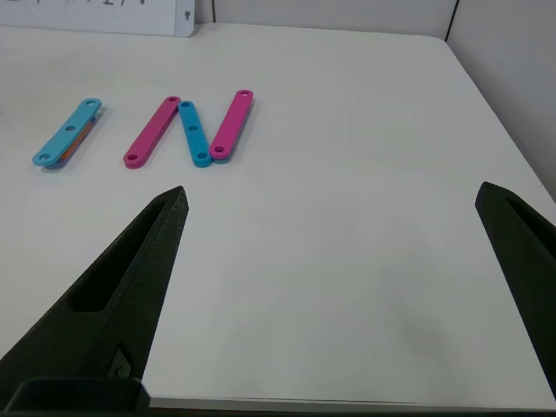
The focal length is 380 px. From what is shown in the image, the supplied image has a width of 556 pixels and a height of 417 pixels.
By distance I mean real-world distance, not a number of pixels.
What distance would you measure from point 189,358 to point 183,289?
50 millimetres

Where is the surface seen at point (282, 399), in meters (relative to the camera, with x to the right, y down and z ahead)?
(0.003, 0.104, 0.203)

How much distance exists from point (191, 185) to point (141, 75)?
0.782 feet

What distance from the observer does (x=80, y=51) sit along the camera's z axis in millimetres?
544

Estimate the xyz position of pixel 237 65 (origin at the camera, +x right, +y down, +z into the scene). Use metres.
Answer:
(-0.054, -0.195, 0.521)

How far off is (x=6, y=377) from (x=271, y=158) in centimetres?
31.1

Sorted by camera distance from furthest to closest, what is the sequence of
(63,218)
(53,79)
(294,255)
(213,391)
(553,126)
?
1. (53,79)
2. (553,126)
3. (63,218)
4. (294,255)
5. (213,391)

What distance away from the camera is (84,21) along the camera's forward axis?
23.44 inches

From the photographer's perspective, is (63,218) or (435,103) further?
(435,103)

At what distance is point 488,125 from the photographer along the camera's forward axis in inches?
16.59

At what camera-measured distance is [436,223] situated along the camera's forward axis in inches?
11.86

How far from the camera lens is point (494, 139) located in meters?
0.398

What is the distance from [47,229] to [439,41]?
61.3cm

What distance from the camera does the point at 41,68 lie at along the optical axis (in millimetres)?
505

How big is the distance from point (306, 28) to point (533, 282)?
2.065 ft

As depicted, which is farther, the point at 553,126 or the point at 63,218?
the point at 553,126

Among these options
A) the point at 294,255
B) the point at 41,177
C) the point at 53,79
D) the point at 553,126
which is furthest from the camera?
the point at 53,79

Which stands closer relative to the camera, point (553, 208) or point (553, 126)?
point (553, 208)

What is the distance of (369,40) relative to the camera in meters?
0.601

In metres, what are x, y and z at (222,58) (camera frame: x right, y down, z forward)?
(-0.076, -0.209, 0.535)

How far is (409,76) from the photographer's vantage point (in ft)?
1.677

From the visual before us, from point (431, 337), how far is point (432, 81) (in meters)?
0.390

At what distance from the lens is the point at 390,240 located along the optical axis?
288mm
